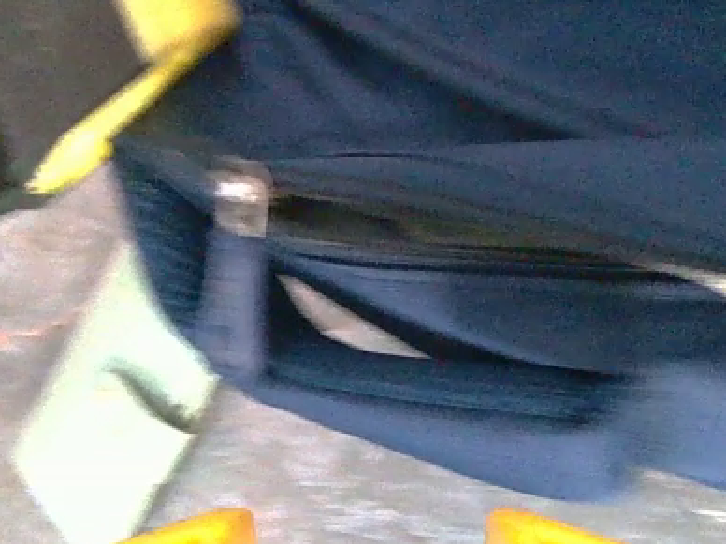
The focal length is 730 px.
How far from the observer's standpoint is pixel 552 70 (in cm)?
15.8

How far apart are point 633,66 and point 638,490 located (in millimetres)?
99

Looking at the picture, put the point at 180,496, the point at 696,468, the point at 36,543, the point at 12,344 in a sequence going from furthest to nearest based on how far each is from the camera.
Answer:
the point at 12,344 > the point at 36,543 > the point at 180,496 > the point at 696,468

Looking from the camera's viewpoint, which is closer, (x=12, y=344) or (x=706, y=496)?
(x=706, y=496)

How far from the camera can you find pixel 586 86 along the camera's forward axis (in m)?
0.15

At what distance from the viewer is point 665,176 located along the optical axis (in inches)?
4.55

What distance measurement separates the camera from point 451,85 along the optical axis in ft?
0.55

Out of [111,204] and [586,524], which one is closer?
[586,524]

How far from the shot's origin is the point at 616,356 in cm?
13.8

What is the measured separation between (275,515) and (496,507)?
78mm

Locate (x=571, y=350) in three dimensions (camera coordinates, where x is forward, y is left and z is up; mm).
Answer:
(141, -40, -15)

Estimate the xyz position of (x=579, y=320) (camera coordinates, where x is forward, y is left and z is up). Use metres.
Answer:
(0.141, -0.042, -0.009)

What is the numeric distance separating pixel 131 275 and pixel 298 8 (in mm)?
144

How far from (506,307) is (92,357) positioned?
0.20 m

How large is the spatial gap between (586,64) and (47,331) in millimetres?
281

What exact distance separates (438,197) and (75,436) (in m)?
0.21

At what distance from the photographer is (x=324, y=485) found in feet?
0.75

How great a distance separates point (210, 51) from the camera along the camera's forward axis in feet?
0.60

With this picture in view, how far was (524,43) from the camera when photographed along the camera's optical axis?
0.529 ft

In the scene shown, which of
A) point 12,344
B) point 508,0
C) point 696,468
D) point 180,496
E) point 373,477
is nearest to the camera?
point 696,468

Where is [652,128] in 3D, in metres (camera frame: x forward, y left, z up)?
(0.147, -0.058, 0.029)

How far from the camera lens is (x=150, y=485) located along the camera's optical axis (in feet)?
0.86

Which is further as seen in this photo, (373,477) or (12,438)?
(12,438)
